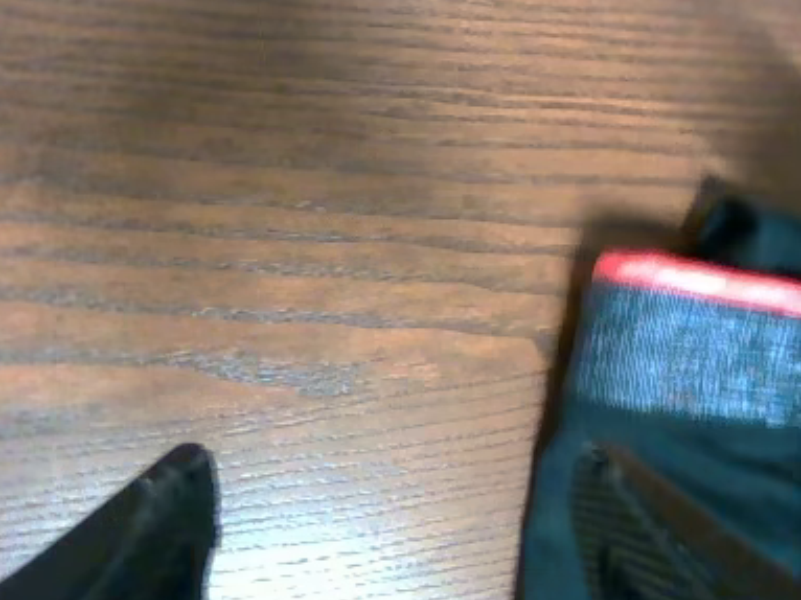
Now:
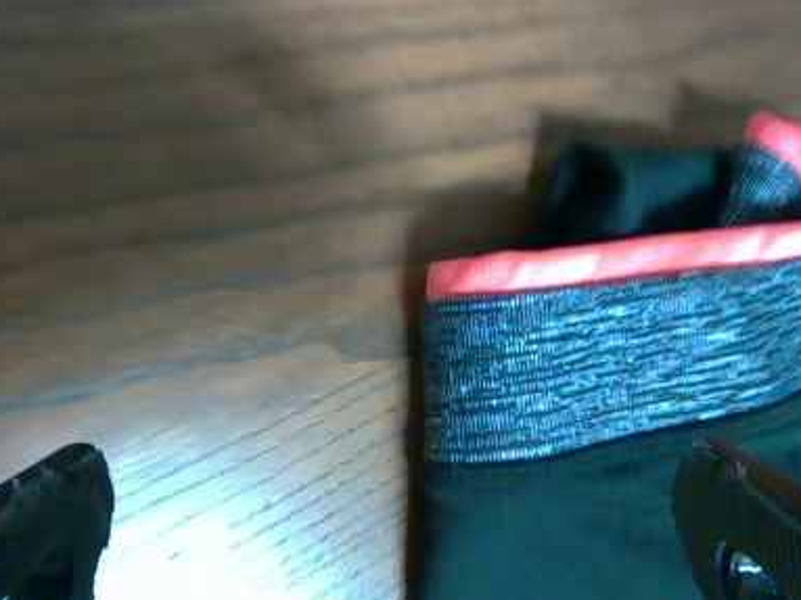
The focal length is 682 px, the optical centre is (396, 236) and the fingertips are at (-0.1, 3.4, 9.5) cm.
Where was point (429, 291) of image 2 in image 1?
[592, 275]
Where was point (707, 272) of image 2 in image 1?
out of view
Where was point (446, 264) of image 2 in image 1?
[610, 252]
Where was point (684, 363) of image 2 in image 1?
[767, 378]
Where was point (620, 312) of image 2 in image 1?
[730, 325]
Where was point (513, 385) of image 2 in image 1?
[637, 350]
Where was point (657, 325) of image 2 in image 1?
[756, 344]
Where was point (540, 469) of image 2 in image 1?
[639, 414]
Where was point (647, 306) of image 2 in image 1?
[752, 327]
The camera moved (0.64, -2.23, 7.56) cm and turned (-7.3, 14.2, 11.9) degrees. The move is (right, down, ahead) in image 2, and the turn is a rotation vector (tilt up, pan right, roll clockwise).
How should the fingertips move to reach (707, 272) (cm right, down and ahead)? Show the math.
Same point in image 1: out of view, so can't triangulate
Depth: about 16.4 cm
Right of the camera = (x - centre x) * depth / focal length = (707 - 396) * 16.4 / 682 = 7.5 cm
Down from the camera = (y - centre y) * depth / focal length = (272 - 236) * 16.4 / 682 = 0.9 cm
From the fingertips = (right, down, depth) - fingertips = (7.5, 0.9, 16.4) - (-0.1, 3.4, 9.5) = (7.6, -2.5, 6.9) cm
Between the fingers? no
